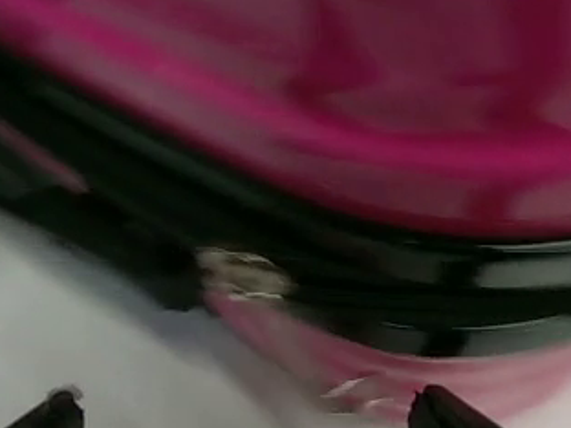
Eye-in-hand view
Let me know the depth of point (119,322). Measure in mm.
Answer:
Estimated at 256 mm.
Camera-wise, point (372,306) or point (101,350), which is closer?
Answer:
Point (372,306) is nearer.
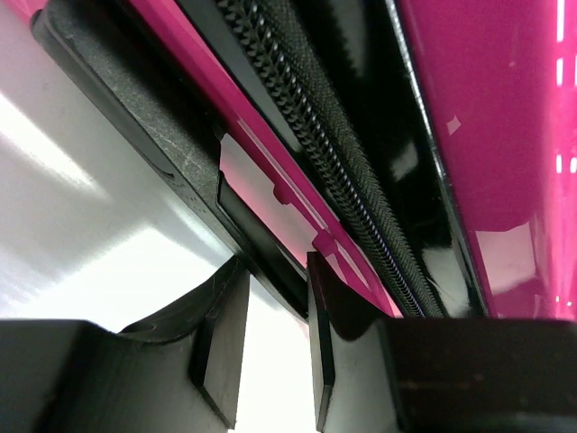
Let me know the depth of point (176,25). Measure in mm.
Answer:
Estimated at 79 mm.
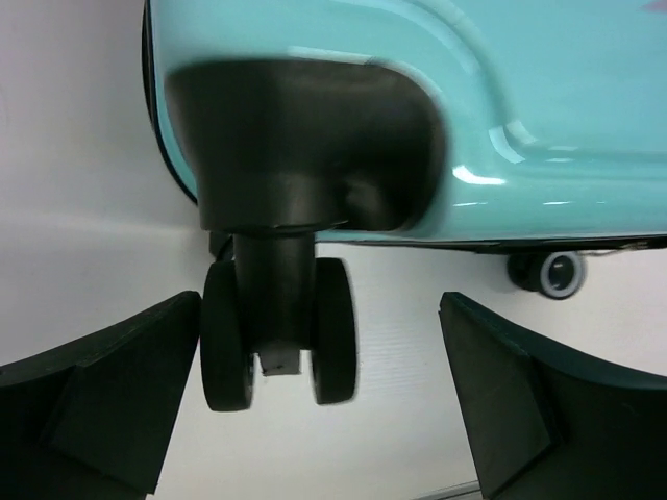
Let me know the depth of point (18,239). Measure in mm.
Answer:
Estimated at 269 mm.
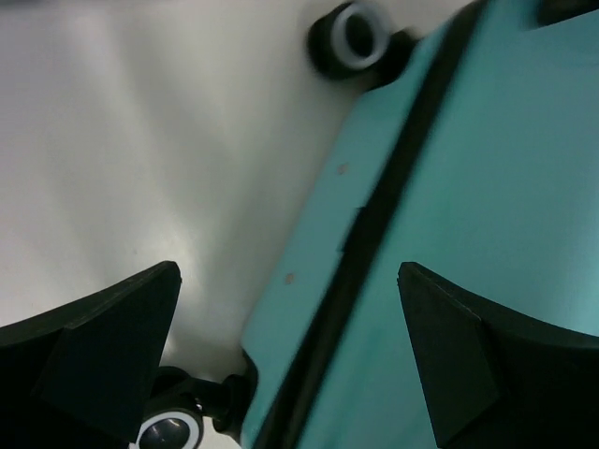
Let me know the depth of point (187,284). Measure in mm.
Answer:
Estimated at 291 mm.
